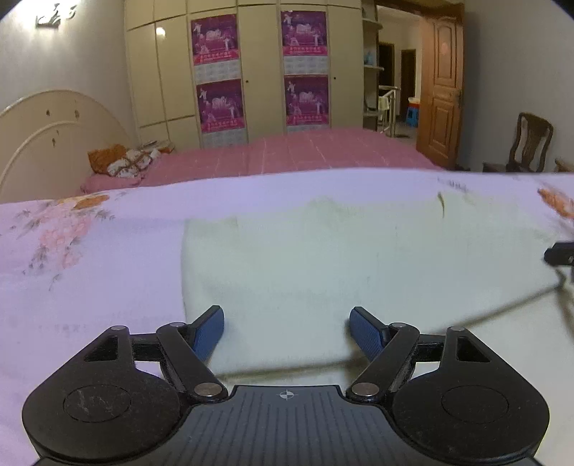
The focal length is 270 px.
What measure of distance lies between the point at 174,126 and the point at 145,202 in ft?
7.029

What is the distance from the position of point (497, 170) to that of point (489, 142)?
0.441m

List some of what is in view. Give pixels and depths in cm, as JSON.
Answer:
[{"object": "pale garment", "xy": [341, 258], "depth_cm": 18.9}, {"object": "floral sheet", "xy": [90, 272], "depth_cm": 18.1}]

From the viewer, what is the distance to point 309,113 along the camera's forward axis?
214.6 centimetres

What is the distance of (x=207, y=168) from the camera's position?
1317mm

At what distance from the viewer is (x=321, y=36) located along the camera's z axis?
1.727 meters

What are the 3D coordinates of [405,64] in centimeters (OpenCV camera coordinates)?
(257.0, -405.6, 442.6)

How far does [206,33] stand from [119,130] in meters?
1.044

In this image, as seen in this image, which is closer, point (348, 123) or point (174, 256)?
point (174, 256)

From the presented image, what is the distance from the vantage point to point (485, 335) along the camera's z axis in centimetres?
13.7

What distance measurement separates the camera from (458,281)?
171 mm

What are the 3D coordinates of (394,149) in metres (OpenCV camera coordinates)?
(0.600, -0.567, 1.360)

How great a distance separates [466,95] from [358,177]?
3.062 meters

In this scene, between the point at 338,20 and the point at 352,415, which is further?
the point at 338,20

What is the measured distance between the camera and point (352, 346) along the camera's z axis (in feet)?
0.404

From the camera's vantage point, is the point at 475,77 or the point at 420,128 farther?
the point at 420,128

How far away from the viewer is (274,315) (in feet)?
0.496

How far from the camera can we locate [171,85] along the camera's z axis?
1776mm
